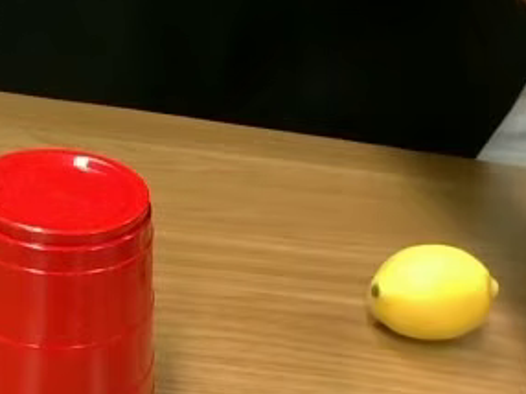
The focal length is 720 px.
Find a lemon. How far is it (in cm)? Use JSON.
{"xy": [433, 293], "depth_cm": 36.8}
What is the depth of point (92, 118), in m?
0.582
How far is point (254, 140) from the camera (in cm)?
58.9
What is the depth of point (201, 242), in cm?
44.4
